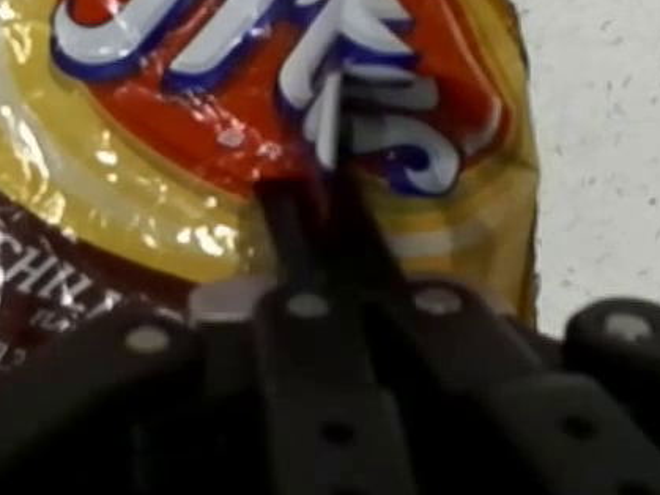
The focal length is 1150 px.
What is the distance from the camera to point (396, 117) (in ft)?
0.511

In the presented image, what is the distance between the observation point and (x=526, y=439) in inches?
4.02

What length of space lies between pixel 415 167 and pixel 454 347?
42 millimetres

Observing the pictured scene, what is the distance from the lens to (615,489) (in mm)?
96

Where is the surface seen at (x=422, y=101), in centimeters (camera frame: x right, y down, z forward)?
(1.2, -1.9, 15.4)

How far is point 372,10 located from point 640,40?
0.208 m

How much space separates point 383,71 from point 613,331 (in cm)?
4.4

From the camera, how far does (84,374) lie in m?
0.109

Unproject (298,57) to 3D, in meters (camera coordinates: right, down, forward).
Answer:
(-0.004, -0.025, 0.149)

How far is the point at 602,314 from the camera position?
129mm

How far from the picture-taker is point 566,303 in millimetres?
371

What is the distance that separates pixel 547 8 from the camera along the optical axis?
0.316 meters

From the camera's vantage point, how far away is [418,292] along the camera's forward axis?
0.434 feet

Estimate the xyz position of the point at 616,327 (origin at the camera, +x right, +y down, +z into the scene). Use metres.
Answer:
(0.028, 0.008, 0.127)

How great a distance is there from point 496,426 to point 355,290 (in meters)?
0.029

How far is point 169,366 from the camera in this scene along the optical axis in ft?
0.368
